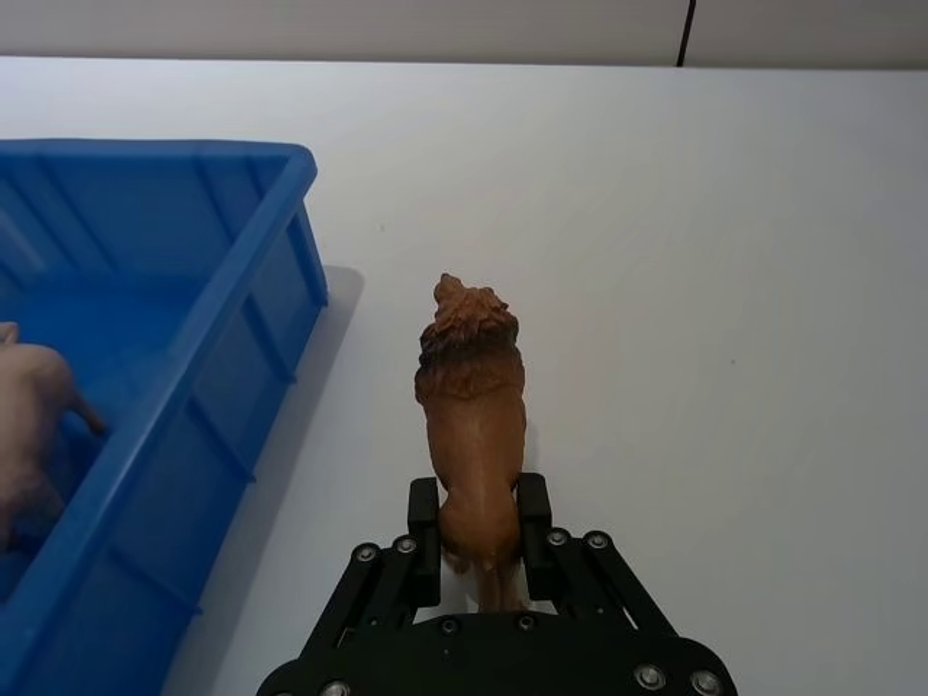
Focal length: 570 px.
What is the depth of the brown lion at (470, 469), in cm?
16.1
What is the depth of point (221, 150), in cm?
23.8
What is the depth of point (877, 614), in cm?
17.3
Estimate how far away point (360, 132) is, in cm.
37.9
